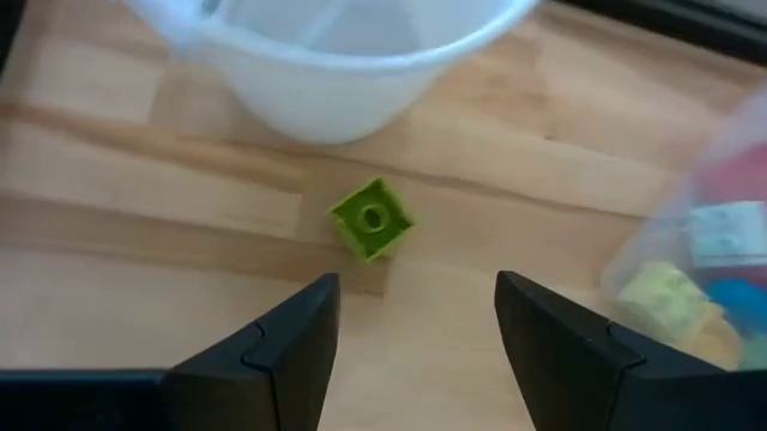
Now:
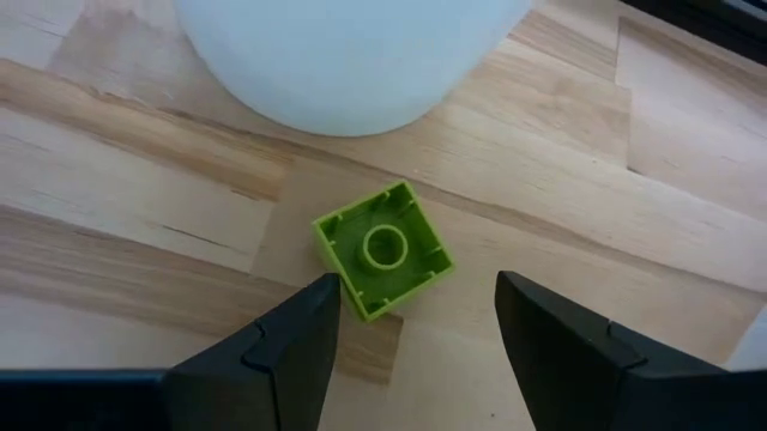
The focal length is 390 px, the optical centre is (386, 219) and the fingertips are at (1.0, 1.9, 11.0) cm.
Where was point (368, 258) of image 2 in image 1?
[364, 226]
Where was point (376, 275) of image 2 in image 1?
[370, 234]
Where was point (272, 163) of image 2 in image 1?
[296, 168]
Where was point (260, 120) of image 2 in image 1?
[285, 140]
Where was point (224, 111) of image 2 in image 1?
[261, 137]
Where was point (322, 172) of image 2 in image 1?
[329, 170]
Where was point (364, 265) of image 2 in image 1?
[362, 230]
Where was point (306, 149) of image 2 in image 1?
[316, 155]
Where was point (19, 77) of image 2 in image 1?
[130, 131]
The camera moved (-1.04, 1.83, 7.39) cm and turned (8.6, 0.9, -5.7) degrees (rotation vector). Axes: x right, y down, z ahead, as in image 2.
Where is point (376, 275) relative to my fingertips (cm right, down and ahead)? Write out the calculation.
Match in image 1: (370, 234)
Lens distortion: small
Corrected for the turn = (370, 234) rotated by (-8.6, -0.9, 5.7) degrees = (359, 291)
Shift in x = 359 - 376 = -17 px
Pixels from centre = 359 - 386 = -27 px
Depth = (focal length * move right - pixels from centre * move ahead) / shift = (390 * (-1.04) - (-27) * 7.39) / (-17) = (-405.6 - (-199.53)) / (-17) = -206.07 / (-17) = 12.1 cm
Right of the camera = (x - centre x) * depth / focal length = (376 - 386) * 12.1 / 390 = -0.3 cm
Down from the camera = (y - centre y) * depth / focal length = (275 - 219) * 12.1 / 390 = 1.7 cm
Offset = (right, down, depth) - fingertips = (-0.3, 1.7, 12.1) - (1.0, 1.9, 11.0) = (-1.3, -0.2, 1.1) cm
Between the fingers? maybe
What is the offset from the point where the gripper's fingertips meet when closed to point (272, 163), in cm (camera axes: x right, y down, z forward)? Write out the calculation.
Match in image 1: (296, 168)
Lens distortion: small
Corrected for the turn = (296, 168) rotated by (-8.6, -0.9, 5.7) degrees = (293, 218)
Shift in y = 218 - 163 = 55 px
Pixels from centre = 218 - 219 = -1 px
Depth = (focal length * move down - pixels from centre * move ahead) / shift = (390 * 1.83 - (-1) * 7.39) / 55 = (713.7 - (-7.39)) / 55 = 721.09 / 55 = 13.1 cm
Right of the camera = (x - centre x) * depth / focal length = (272 - 386) * 13.1 / 390 = -3.8 cm
Down from the camera = (y - centre y) * depth / focal length = (163 - 219) * 13.1 / 390 = -1.9 cm
Offset = (right, down, depth) - fingertips = (-3.8, -1.9, 13.1) - (1.0, 1.9, 11.0) = (-4.8, -3.8, 2.1) cm
Between the fingers? no
